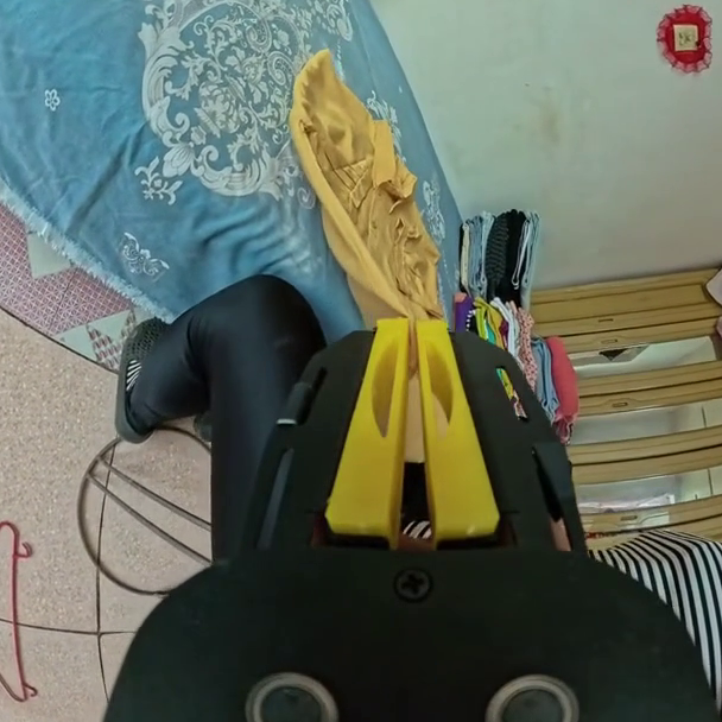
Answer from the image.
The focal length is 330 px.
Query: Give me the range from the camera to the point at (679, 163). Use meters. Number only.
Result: 0.886
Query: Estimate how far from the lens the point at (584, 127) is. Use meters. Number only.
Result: 0.930
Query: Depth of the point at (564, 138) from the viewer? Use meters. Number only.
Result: 1.009
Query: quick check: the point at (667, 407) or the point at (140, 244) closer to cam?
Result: point at (140, 244)
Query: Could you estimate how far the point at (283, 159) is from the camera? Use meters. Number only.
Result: 0.423
